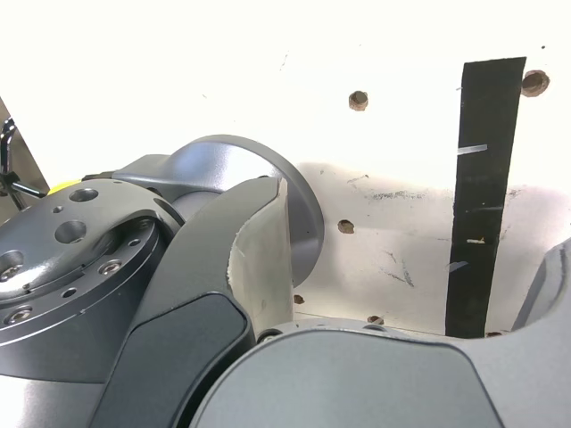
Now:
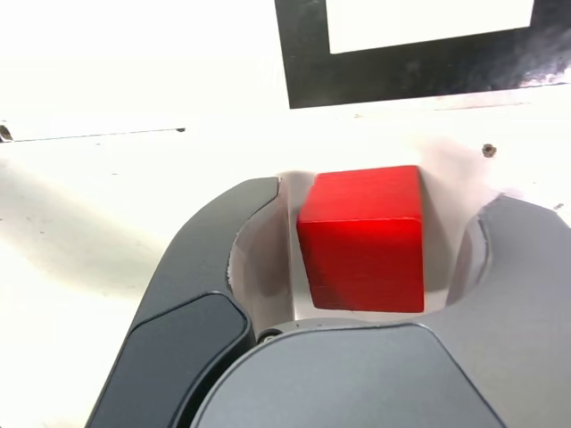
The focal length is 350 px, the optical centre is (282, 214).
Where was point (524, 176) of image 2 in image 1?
out of view
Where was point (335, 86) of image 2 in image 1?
out of view
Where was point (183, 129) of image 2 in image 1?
out of view
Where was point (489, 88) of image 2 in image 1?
out of view
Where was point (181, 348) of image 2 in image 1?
on the gripper
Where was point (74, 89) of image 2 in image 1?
out of view
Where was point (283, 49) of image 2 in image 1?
out of view
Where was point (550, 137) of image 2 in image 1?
out of view
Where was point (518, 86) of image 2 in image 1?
out of view
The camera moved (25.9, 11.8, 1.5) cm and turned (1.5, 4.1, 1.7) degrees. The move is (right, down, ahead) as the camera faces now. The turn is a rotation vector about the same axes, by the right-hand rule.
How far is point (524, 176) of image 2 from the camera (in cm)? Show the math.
In image 1: out of view, so can't triangulate
Depth by eye ~ 12.6 cm
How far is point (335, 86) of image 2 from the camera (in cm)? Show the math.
In image 1: out of view, so can't triangulate
Depth by eye ~ 12.8 cm
